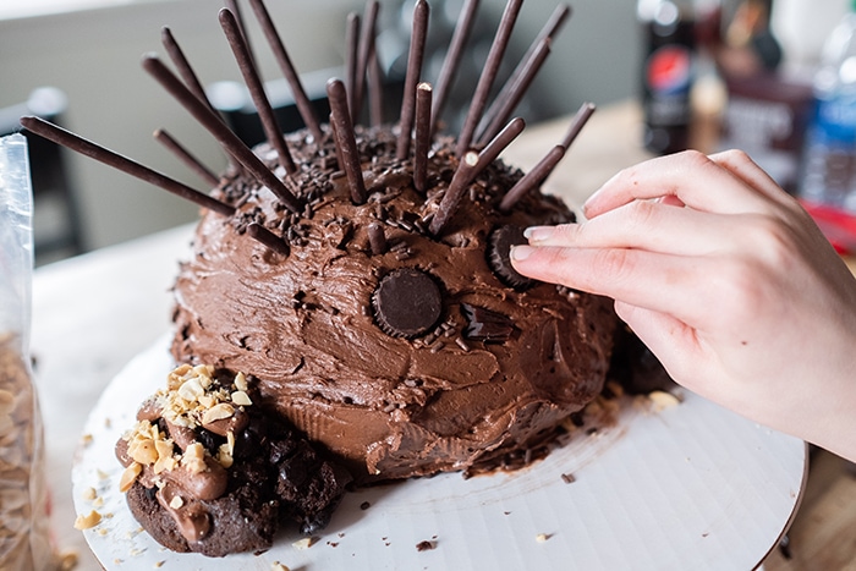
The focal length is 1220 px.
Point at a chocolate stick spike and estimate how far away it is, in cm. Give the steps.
Position in the image: (124, 163)
Opposite edges: (21, 119), (234, 212)
Size in pixels = √((234 - 21)² + (212 - 119)²) = 232 px
Actual size ≈ 10.5 cm
Depth = focal length × actual size / size in pixels = 1220 × 10.5 / 232 = 55.2 cm
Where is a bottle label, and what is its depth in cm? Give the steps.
Position in the image: (669, 84)
Opposite edges: (665, 125), (671, 44)
Size in pixels = √((671 - 665)² + (125 - 44)²) = 81 px
Actual size ≈ 7.1 cm
Depth = focal length × actual size / size in pixels = 1220 × 7.1 / 81 = 106.9 cm
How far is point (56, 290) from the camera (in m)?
0.90
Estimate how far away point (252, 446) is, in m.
0.55
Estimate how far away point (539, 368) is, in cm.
58.8
